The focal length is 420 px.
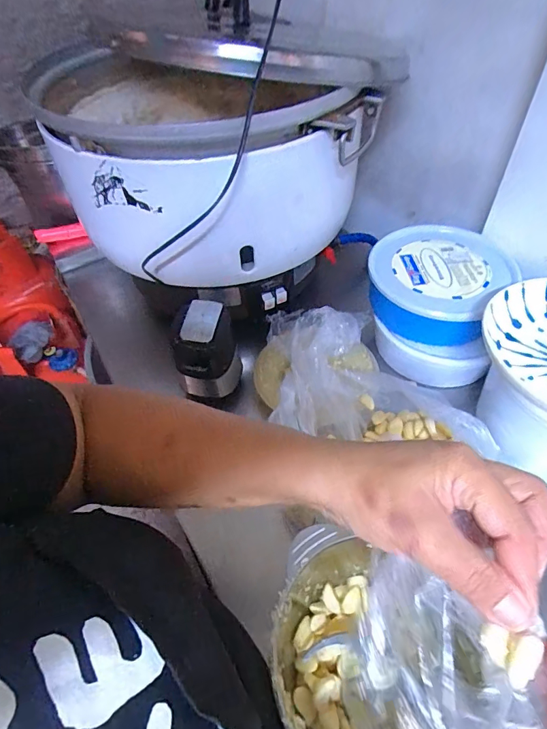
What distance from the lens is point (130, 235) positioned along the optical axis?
1.920 ft

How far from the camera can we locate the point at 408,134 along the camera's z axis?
0.735 m

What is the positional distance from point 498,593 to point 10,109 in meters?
1.133

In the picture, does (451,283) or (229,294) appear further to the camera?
(229,294)

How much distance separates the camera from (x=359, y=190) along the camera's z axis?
0.866 metres

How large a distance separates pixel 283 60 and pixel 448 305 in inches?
13.96

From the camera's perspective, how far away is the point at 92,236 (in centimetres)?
63.9

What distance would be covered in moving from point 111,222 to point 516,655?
608 mm

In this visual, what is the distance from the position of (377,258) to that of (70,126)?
439mm

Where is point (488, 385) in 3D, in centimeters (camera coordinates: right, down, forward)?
(29.8, 2.9, 57.8)

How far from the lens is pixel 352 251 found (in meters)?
0.812

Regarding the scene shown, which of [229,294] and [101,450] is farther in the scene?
[229,294]

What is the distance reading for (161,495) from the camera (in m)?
0.290

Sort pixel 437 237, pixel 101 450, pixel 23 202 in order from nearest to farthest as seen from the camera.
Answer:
pixel 101 450
pixel 437 237
pixel 23 202

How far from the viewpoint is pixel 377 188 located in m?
0.833

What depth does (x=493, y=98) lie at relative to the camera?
604mm

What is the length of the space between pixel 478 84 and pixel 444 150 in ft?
0.348

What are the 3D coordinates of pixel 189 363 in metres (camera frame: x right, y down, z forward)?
(-0.118, -0.001, 0.587)

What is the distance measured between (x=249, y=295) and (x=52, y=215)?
897 millimetres

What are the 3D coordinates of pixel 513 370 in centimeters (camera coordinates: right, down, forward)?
(27.7, 0.7, 48.1)

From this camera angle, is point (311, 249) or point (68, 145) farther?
point (311, 249)

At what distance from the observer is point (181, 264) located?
0.577 metres

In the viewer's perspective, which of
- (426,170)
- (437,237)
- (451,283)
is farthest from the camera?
(426,170)
